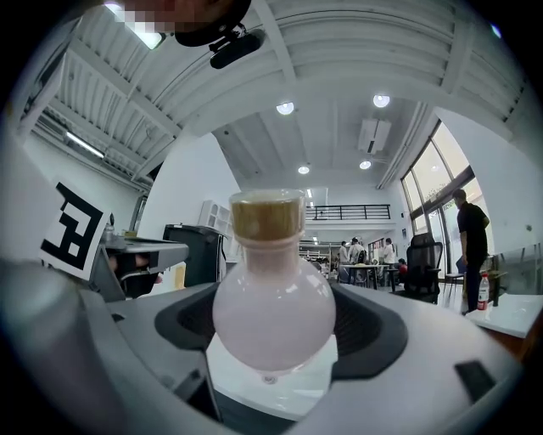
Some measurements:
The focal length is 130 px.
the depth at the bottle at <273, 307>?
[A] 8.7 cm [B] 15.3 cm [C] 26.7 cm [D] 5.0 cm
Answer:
[D] 5.0 cm
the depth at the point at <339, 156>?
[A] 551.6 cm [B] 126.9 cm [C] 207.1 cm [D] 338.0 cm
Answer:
[A] 551.6 cm
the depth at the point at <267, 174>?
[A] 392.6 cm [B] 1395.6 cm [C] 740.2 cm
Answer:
[C] 740.2 cm
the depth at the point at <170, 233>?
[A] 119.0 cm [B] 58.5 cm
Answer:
[A] 119.0 cm
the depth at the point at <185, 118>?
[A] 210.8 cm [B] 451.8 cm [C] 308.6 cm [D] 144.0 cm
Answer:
[D] 144.0 cm
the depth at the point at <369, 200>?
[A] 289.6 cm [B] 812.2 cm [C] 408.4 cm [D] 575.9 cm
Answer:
[D] 575.9 cm
